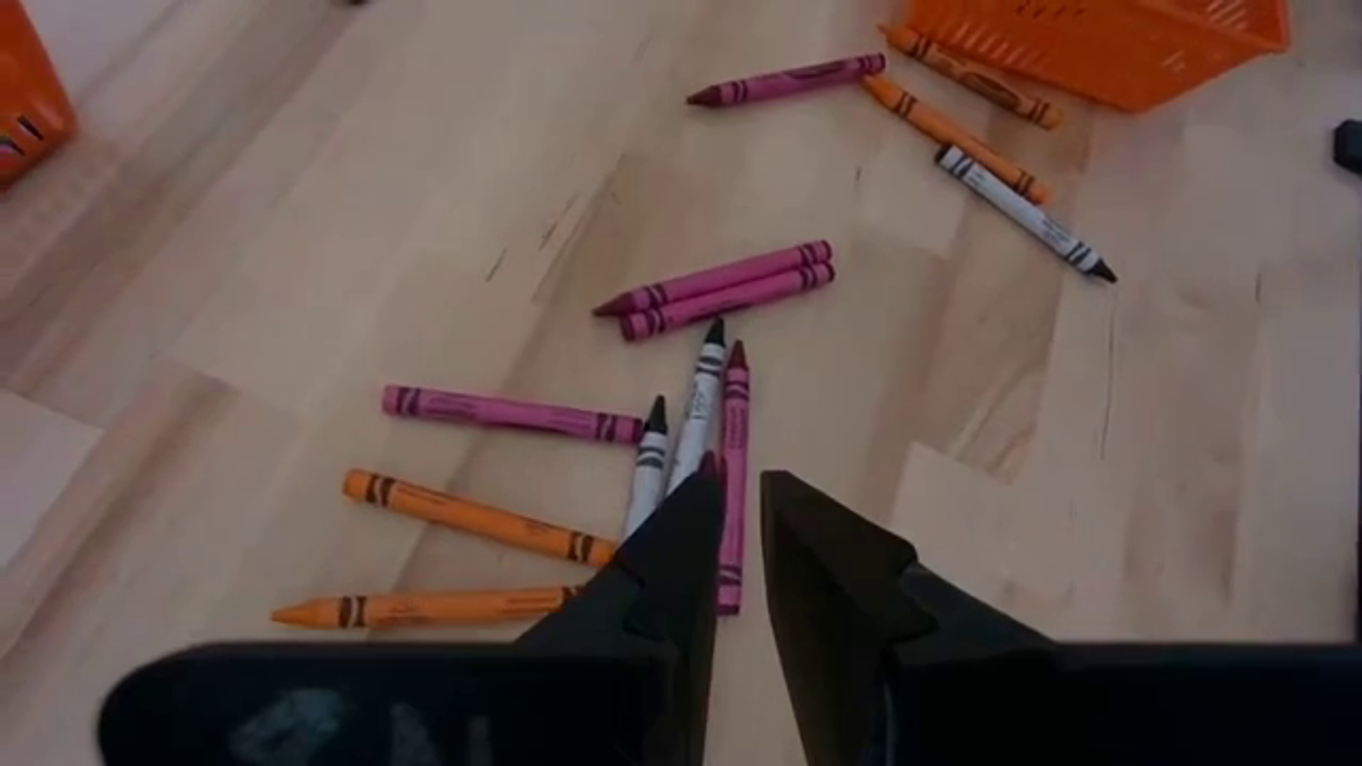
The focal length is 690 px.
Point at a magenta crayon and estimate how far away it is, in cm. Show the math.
Location: (811, 254)
Edge pixels: (594, 310), (830, 248)
Apparent size = sqrt((830 - 594)**2 + (310 - 248)**2) = 244 px
Actual size ~ 9.2 cm
Depth = focal length * actual size / apparent size = 690 * 9.2 / 244 = 26.0 cm
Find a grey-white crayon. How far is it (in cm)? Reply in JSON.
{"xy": [707, 384], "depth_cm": 23.3}
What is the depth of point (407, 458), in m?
0.210
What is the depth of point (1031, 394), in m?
0.266
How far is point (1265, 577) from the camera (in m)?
0.263
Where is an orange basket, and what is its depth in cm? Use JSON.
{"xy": [1128, 52], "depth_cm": 28.9}
